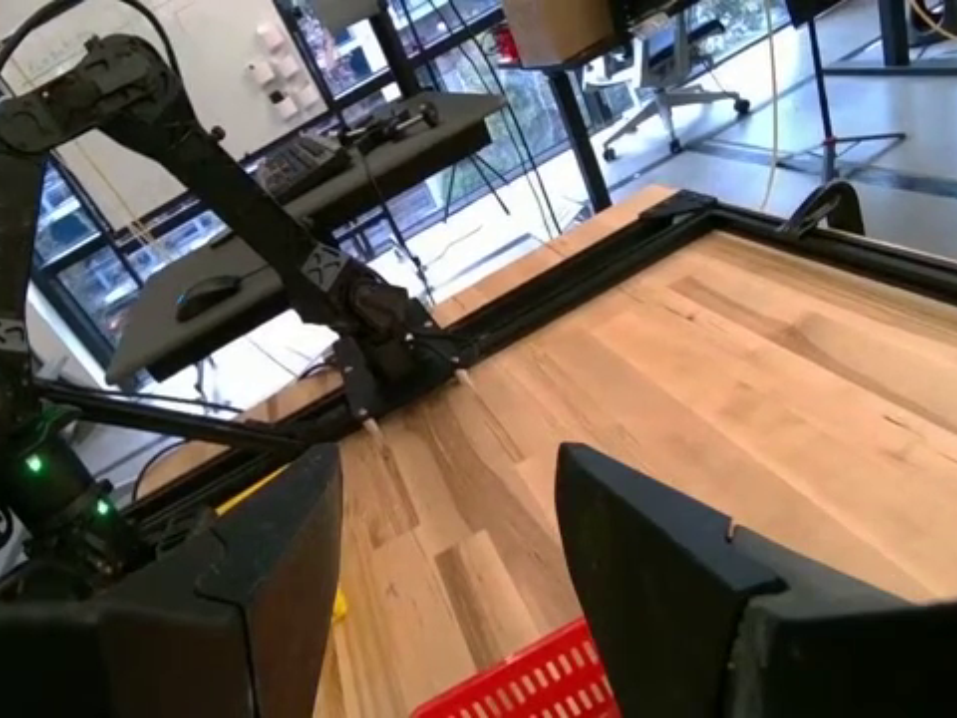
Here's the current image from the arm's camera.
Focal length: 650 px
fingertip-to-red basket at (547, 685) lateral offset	Right: 6.5 centimeters.
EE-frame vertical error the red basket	Down: 21.3 centimeters.
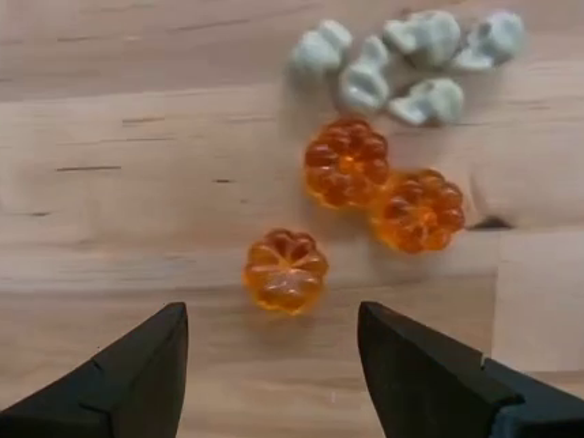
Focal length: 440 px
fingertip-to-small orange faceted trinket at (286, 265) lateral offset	Right: 0.3 centimeters.
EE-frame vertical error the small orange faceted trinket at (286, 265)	Up: 0.7 centimeters.
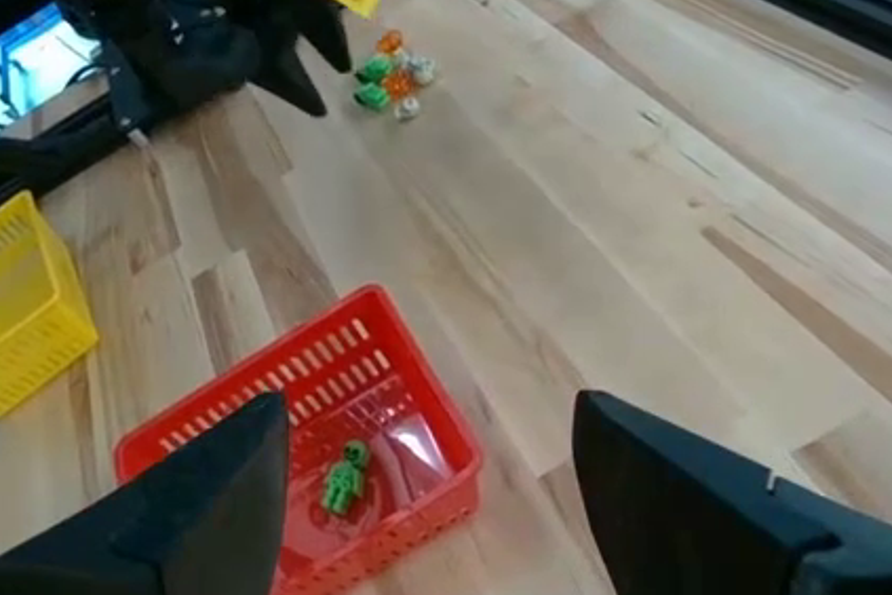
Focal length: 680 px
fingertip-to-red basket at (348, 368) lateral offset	Left: 2.6 centimeters.
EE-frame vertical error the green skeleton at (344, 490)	Down: 13.7 centimeters.
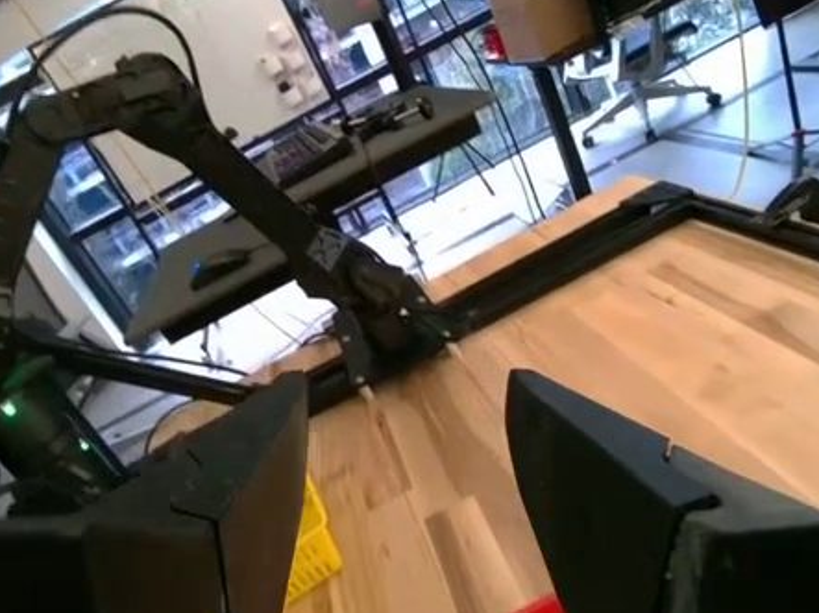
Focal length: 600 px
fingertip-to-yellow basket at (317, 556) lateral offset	Left: 4.3 centimeters.
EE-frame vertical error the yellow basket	Down: 29.4 centimeters.
